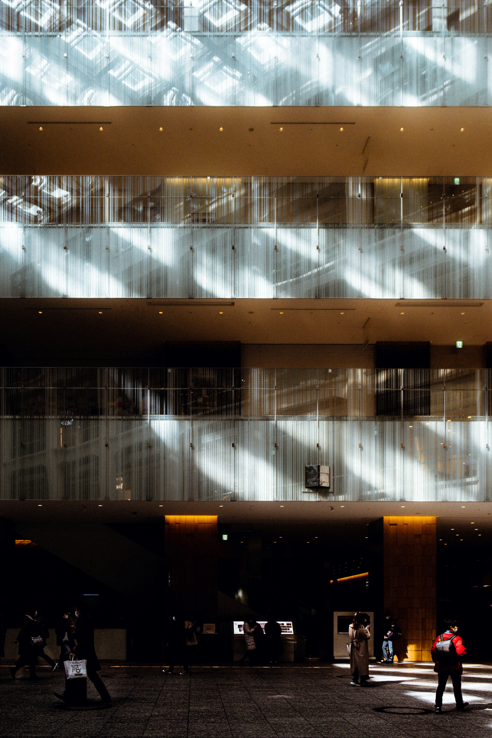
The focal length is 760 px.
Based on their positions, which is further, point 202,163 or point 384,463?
point 202,163

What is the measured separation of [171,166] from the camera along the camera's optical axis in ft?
83.3

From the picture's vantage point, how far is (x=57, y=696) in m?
13.2

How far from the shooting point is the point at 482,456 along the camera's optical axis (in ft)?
69.4

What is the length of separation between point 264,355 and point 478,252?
25.6 feet

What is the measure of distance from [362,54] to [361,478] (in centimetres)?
1228

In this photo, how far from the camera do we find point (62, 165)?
2520 centimetres

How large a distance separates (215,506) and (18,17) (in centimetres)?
1541

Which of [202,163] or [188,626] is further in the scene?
[202,163]

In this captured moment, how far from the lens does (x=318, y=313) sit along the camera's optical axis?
23344mm

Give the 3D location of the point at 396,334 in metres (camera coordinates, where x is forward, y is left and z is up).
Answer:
(25.30, -4.99, 1.14)

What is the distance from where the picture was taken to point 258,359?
2597 cm

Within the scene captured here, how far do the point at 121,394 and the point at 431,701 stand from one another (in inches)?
453

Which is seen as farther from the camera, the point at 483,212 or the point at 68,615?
the point at 483,212

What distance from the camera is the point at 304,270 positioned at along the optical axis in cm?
2203

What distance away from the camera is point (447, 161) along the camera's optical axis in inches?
991

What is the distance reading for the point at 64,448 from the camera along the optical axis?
21.0 meters

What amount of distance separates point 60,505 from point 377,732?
13.2 meters

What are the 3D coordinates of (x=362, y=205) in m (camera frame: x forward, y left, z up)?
(22.34, -3.42, 4.79)

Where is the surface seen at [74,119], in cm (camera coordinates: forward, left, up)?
(2292, 516, 750)

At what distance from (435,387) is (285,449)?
15.2ft
